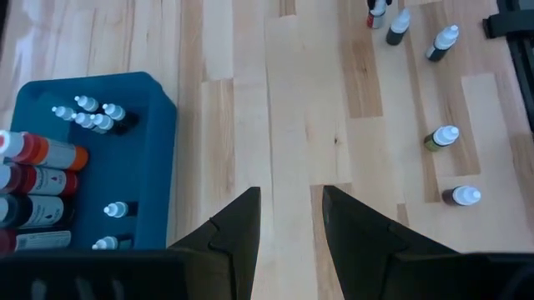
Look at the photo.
If the photo were read like a map with north at the top, which of the small white-capped bottle seen at (63, 112) or the small dark bottle seen at (28, 212) would be further north?

The small white-capped bottle.

To come at the small white-capped bottle seen at (63, 112) from its side facing the gripper, should you approach it from its left or right, in the camera's view?

Right.

